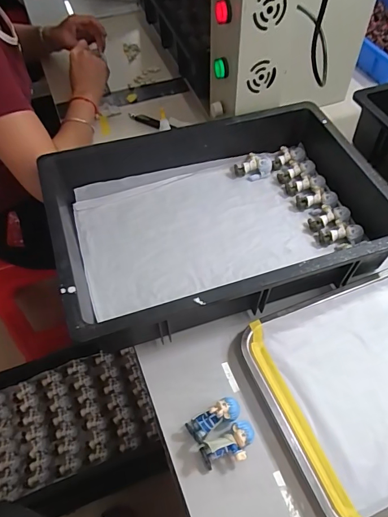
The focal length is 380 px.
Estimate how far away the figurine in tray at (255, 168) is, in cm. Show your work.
Edge pixels: (232, 167), (272, 167)
True size ≈ 6.8 cm
Size in the image = 272 − 232 = 40 px
Distance = focal length × true size / size in the image = 380 × 6.8 / 40 = 64.6 cm
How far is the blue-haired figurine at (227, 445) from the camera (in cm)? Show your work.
Edge pixels: (199, 451), (254, 434)
True size ≈ 6.3 cm
Size in the image = √((254 − 199)² + (451 − 434)²) = 58 px
Distance = focal length × true size / size in the image = 380 × 6.3 / 58 = 41.3 cm
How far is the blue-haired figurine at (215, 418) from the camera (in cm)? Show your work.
Edge pixels: (191, 436), (238, 402)
True size ≈ 6.6 cm
Size in the image = √((238 − 191)² + (436 − 402)²) = 58 px
Distance = focal length × true size / size in the image = 380 × 6.6 / 58 = 43.2 cm
